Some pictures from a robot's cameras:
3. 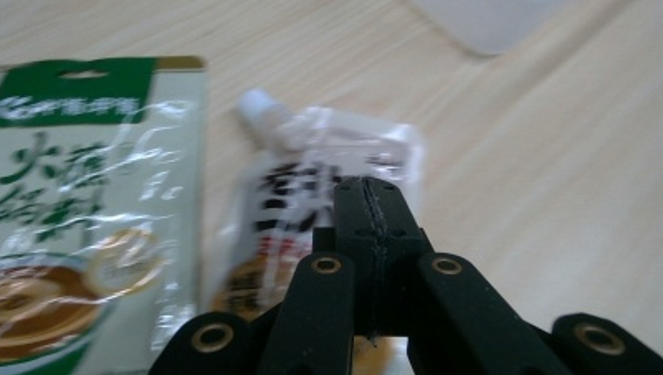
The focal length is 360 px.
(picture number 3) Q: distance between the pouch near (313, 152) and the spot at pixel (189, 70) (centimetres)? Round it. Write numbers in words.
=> Nine centimetres
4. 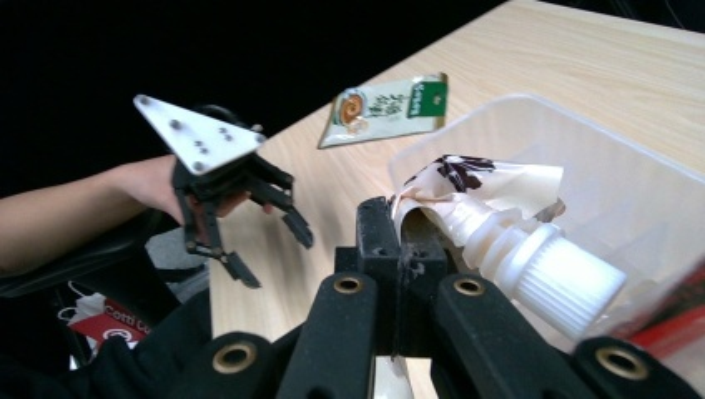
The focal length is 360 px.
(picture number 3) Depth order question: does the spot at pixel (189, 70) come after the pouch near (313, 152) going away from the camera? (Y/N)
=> Y
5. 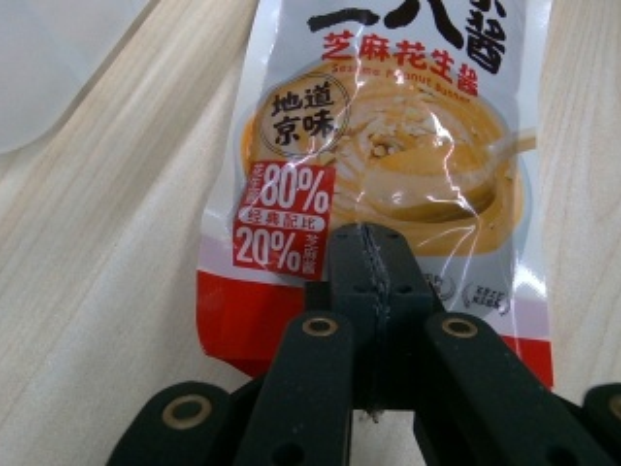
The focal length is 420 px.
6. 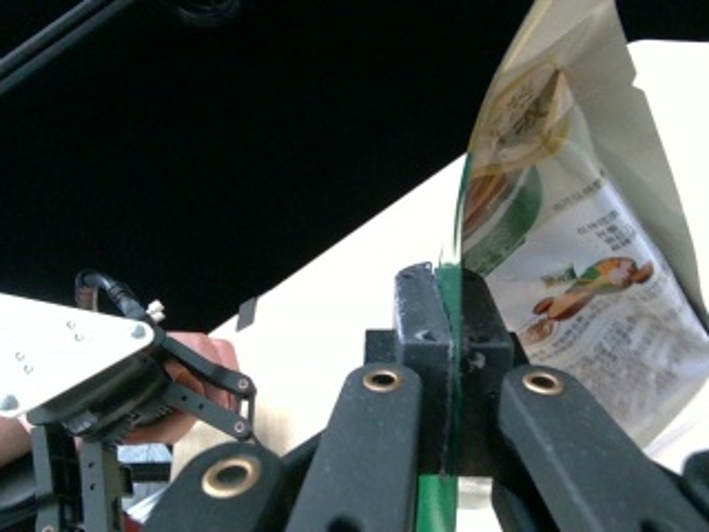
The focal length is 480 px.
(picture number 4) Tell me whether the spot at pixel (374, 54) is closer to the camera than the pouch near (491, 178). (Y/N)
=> N
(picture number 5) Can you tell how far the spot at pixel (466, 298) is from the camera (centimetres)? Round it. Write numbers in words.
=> Ten centimetres
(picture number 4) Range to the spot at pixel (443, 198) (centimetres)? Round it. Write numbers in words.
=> Ten centimetres
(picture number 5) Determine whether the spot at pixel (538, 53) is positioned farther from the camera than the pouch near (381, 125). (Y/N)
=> Y
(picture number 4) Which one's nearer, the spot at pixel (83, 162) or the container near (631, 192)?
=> The container near (631, 192)
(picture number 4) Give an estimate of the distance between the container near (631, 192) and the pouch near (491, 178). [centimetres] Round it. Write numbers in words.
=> Nineteen centimetres
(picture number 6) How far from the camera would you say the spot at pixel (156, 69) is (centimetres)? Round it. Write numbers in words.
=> Eighty-three centimetres
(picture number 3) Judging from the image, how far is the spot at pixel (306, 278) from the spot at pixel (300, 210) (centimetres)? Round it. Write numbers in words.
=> Ten centimetres
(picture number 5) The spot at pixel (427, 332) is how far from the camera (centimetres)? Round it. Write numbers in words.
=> Seven centimetres
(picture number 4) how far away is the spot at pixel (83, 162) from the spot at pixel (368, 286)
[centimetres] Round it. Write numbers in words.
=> One hundred thirty centimetres
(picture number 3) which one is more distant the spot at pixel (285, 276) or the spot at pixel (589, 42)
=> The spot at pixel (589, 42)
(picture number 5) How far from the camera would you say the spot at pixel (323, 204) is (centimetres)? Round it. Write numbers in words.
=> Ten centimetres
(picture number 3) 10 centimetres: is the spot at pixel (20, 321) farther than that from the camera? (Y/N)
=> Y
